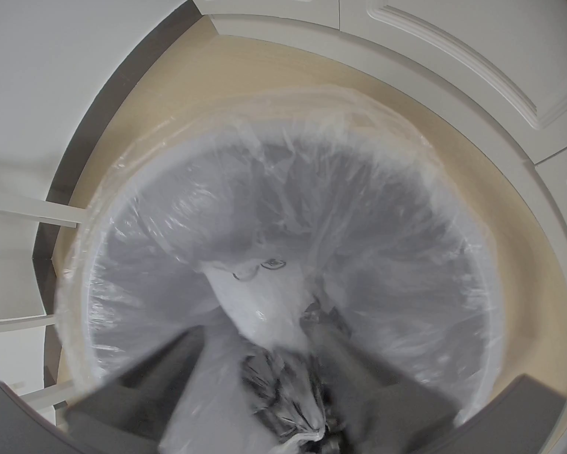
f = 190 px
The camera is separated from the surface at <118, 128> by 43 cm.
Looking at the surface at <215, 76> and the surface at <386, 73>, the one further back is the surface at <215, 76>.
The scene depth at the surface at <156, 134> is 38 cm.
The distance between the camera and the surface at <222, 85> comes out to 37 cm.
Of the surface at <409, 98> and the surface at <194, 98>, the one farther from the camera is the surface at <194, 98>.
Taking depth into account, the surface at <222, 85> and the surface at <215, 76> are 5 cm apart.
